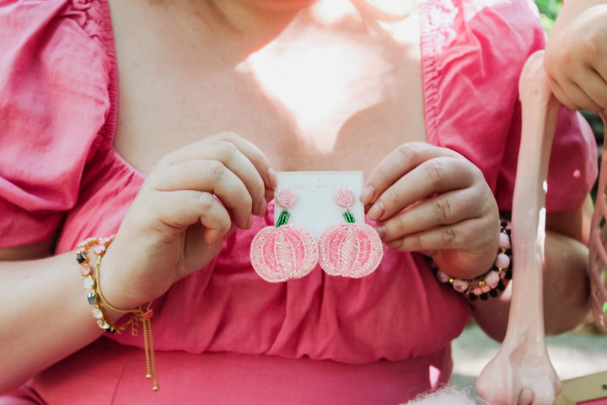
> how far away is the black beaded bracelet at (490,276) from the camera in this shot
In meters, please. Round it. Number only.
0.58
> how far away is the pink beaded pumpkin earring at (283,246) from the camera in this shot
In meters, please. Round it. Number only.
0.52
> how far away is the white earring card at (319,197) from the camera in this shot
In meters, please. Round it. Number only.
0.53
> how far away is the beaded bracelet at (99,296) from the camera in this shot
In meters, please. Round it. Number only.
0.53
